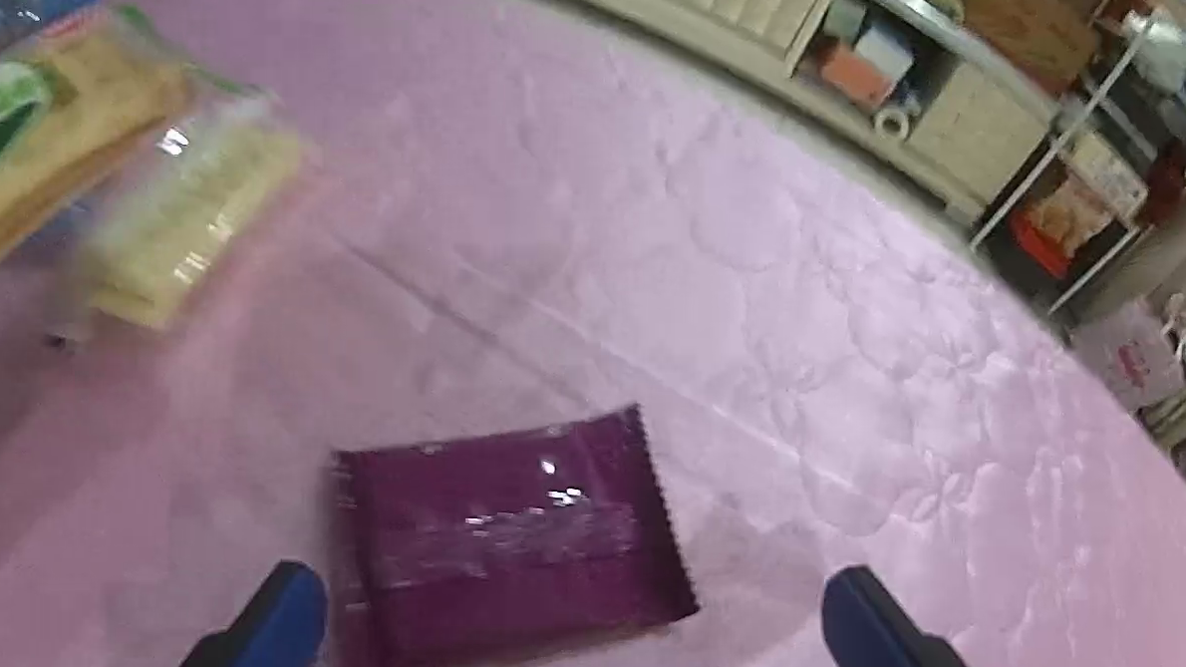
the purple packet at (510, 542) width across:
4.7 centimeters
